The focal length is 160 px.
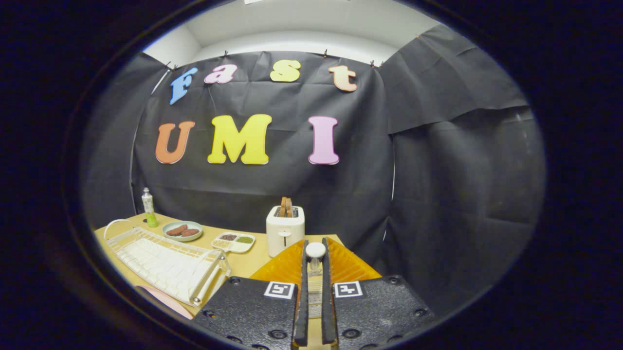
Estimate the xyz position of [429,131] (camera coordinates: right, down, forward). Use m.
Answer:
(0.535, -0.254, 0.565)

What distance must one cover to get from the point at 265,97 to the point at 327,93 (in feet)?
1.199

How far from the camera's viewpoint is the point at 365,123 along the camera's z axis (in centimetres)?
85.3

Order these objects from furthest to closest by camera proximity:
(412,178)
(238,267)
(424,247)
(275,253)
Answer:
(412,178), (424,247), (275,253), (238,267)

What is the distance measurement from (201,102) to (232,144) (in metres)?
0.426

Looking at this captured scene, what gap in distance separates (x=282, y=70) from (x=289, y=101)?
293 millimetres

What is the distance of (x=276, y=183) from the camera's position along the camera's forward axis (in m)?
0.776

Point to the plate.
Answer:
(163, 299)

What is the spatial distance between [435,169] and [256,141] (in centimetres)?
88.7

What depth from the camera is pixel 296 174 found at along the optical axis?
0.792m

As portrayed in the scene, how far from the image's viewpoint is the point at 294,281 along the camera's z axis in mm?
75

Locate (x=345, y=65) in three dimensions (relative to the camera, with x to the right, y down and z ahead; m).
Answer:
(0.212, -0.939, 0.825)

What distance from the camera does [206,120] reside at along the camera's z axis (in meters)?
0.673

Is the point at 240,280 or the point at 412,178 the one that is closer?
the point at 240,280

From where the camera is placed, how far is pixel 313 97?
2.637 ft

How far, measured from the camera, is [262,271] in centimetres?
8.4

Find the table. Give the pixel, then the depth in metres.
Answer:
[246, 265], 0.387 metres

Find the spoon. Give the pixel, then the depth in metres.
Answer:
(315,250), 0.113 metres

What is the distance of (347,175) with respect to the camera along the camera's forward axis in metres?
0.849

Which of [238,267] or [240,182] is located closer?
[238,267]
